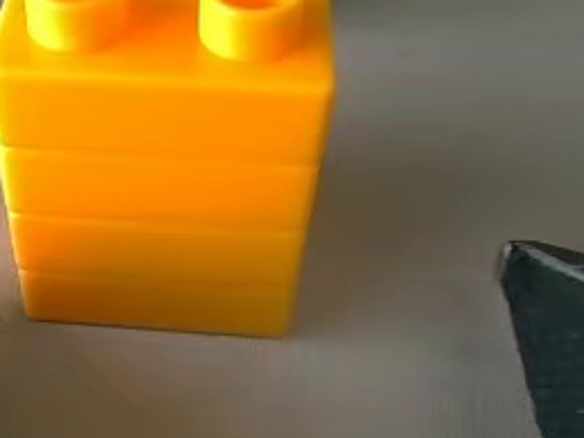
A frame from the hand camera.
Is pixel (x=537, y=300) more than 5 centimetres from where the picture was taken? Yes or no?
=> Yes.
Work out how far pixel (x=201, y=386) is from the camera's viewpoint. A rough figure will do.
=> Around 10 centimetres.
the depth at pixel (x=312, y=7)? A rough figure will do.
=> Around 9 centimetres.
Along the viewing direction, how far away is pixel (x=292, y=21)? A rough figure will do.
=> Around 9 centimetres.
Determine the distance from pixel (x=201, y=386) to pixel (x=537, y=300). A rough figure will do.
=> Around 4 centimetres.
